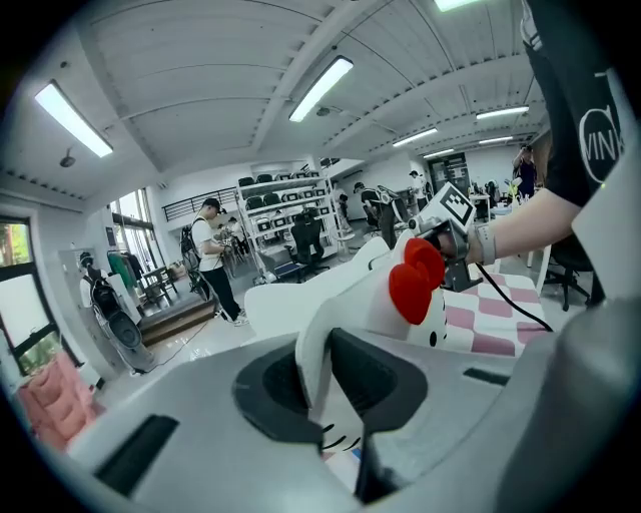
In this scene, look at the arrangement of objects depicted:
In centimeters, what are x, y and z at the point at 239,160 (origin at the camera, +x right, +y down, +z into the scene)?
(-179.1, -204.9, 275.5)

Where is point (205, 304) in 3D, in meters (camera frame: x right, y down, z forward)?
(-2.171, 0.927, 2.350)

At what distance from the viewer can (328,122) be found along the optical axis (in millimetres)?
2614

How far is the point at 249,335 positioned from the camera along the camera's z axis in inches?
66.69

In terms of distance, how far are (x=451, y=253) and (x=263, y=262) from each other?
84.50 inches

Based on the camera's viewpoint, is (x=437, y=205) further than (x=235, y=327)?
No

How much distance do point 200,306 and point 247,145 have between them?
3.401m

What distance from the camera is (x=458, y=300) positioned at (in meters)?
0.308

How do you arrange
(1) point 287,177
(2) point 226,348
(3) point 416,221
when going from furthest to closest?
(1) point 287,177
(2) point 226,348
(3) point 416,221

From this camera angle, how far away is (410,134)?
3.427 m

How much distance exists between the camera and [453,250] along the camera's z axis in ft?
0.578

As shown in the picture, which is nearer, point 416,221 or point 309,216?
point 416,221

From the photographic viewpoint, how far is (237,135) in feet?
7.243

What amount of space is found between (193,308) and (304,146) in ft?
14.800

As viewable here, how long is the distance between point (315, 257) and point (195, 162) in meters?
3.056

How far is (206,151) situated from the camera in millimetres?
2246

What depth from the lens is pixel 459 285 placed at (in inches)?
7.01

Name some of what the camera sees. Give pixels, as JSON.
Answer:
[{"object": "backpack", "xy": [318, 346]}, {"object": "bow", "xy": [416, 280]}]
